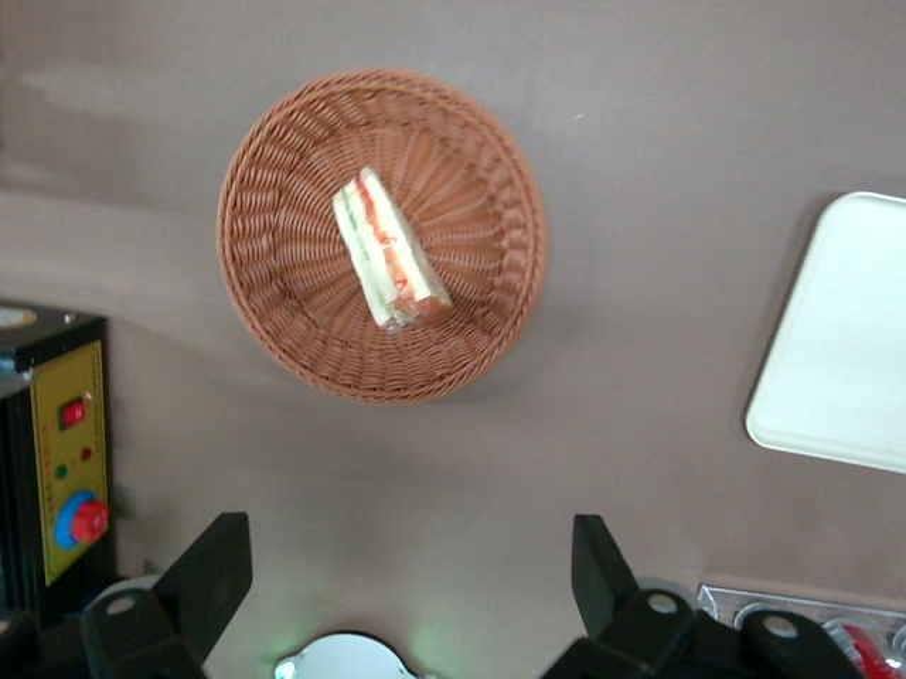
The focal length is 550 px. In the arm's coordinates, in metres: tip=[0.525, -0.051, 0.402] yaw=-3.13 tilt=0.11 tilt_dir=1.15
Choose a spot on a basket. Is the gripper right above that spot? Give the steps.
Basket: at (482, 331)
Where the gripper would land: (459, 296)
Error right in the image: about 0.022 m
Error up in the image: about -0.031 m
Image right, in the arm's axes = (cos(yaw), sin(yaw)) = (cos(-3.13), sin(-3.13)) = (-1.000, -0.012)
Image up, in the arm's axes = (-sin(yaw), cos(yaw)) = (0.012, -1.000)
Move = error right * image right + error up * image up = 0.022 * (-1.000, -0.012) + (-0.031) * (0.012, -1.000) = (-0.022, 0.031) m
New position = tip + move = (0.525, -0.051) + (-0.022, 0.031) = (0.503, -0.020) m
Distance to move = sqrt((-0.022)^2 + 0.031^2) = 0.038 m
Lined up (within 0.02 m)? 0.038 >= 0.02, so no
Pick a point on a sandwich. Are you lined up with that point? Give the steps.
Sandwich: at (385, 251)
Where the gripper would land: (459, 296)
Error right in the image: about -0.056 m
Error up in the image: about 0.052 m
Image right, in the arm's axes = (cos(yaw), sin(yaw)) = (cos(-3.13), sin(-3.13)) = (-1.000, -0.012)
Image up, in the arm's axes = (-sin(yaw), cos(yaw)) = (0.012, -1.000)
Move = error right * image right + error up * image up = -0.056 * (-1.000, -0.012) + 0.052 * (0.012, -1.000) = (0.057, -0.051) m
New position = tip + move = (0.525, -0.051) + (0.057, -0.051) = (0.582, -0.102) m
Distance to move = sqrt(0.057^2 + (-0.051)^2) = 0.076 m
Lined up (within 0.02 m)? 0.076 >= 0.02, so no
